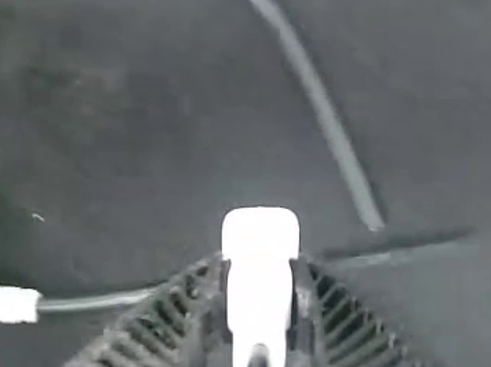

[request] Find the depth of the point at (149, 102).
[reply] 17.6 cm.
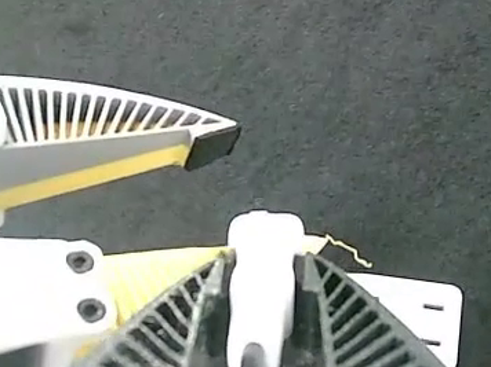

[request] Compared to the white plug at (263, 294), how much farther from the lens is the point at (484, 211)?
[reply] 10.6 cm.
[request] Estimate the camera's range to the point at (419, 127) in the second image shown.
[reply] 24.6 cm.
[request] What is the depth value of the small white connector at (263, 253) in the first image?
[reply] 12.4 cm.
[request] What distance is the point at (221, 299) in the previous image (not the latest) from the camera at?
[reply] 11.5 cm.
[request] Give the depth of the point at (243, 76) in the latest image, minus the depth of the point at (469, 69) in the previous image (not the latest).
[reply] 11.1 cm.
